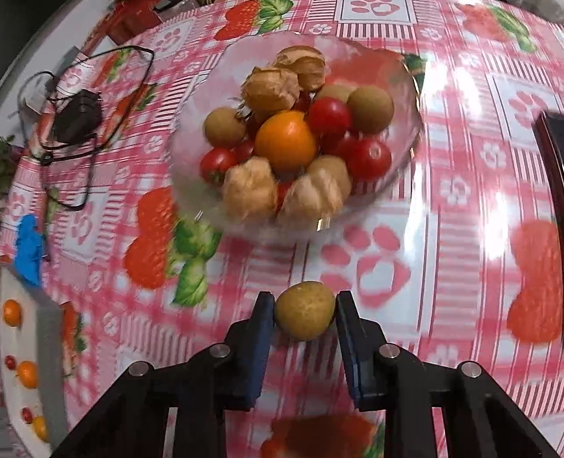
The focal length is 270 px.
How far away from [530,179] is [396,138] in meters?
0.10

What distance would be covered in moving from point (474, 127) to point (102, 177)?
1.045 ft

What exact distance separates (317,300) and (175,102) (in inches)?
8.53

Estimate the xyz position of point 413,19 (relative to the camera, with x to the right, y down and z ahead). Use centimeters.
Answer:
(11.5, -19.3, 17.2)

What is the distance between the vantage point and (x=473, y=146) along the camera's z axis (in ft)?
0.44

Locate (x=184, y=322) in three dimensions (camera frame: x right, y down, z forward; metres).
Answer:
(-0.063, 0.059, 0.159)

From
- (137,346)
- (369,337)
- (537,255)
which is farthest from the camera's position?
(137,346)

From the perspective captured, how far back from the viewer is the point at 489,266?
4.55 inches

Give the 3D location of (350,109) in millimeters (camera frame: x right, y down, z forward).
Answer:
(33, -59, 122)

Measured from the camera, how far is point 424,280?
12.6 centimetres

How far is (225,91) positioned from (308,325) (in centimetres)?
13.4

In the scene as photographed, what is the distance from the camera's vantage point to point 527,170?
118 mm

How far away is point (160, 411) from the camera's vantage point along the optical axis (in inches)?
2.42

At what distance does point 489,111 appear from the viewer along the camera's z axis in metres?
0.13

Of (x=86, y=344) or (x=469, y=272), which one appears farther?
(x=86, y=344)

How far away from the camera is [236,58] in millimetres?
140

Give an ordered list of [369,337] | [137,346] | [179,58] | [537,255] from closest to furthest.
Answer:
[369,337] → [537,255] → [137,346] → [179,58]

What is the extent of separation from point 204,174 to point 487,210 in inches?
6.21

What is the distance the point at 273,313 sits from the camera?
11.3 centimetres

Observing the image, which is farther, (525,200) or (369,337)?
(525,200)

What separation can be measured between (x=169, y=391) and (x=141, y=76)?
1.106 ft

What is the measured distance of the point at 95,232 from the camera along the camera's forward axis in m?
0.21

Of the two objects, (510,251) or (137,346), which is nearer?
(510,251)
